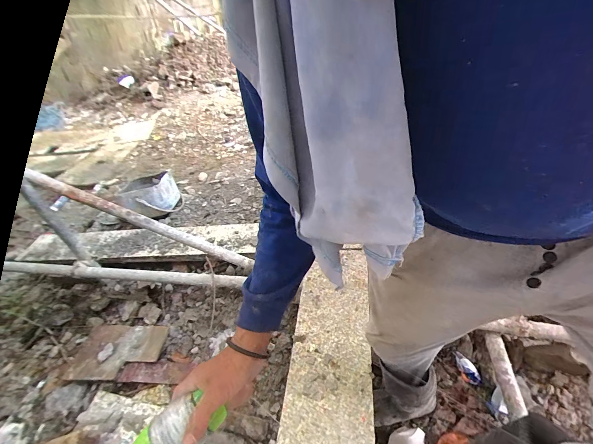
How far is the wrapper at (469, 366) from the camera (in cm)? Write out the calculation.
Opposite edges: (458, 351), (475, 385)
Physical span: about 13.6 cm
Span in pixels = sqrt((475 - 458)^2 + (385 - 351)^2) = 38 px
Focal length: about 280 px
Depth = focal length * physical span / span in pixels = 280 * 13.6 / 38 = 100.2 cm
